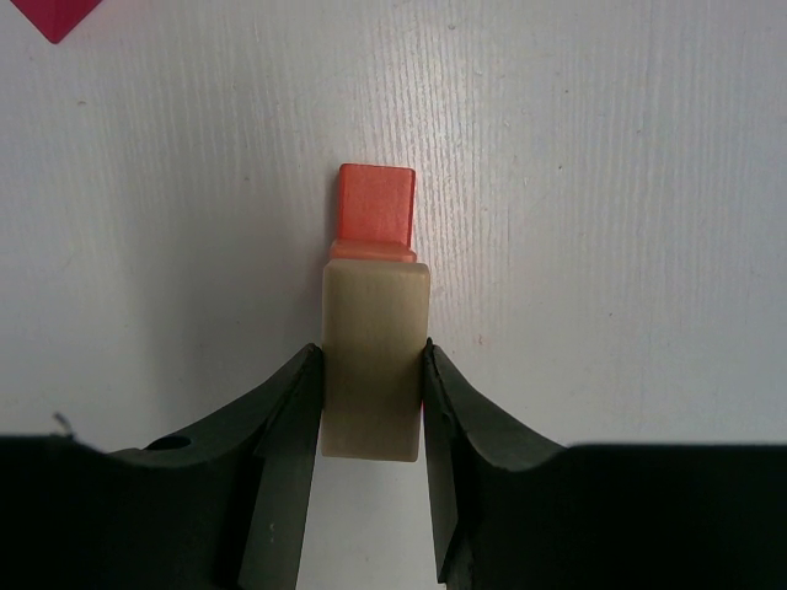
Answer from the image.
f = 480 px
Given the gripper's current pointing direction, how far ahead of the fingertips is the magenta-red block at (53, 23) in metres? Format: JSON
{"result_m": 0.122}

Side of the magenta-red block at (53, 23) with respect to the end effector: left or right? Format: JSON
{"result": "left"}

